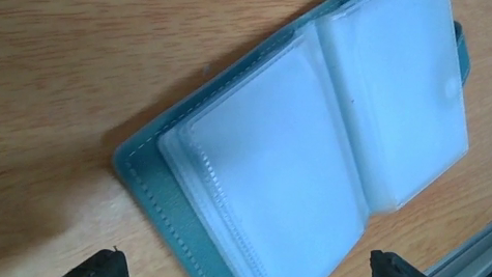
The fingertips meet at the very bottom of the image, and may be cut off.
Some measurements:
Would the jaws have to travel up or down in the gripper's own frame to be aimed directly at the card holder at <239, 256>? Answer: down
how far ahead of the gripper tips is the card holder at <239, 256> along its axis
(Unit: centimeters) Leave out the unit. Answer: 3.5
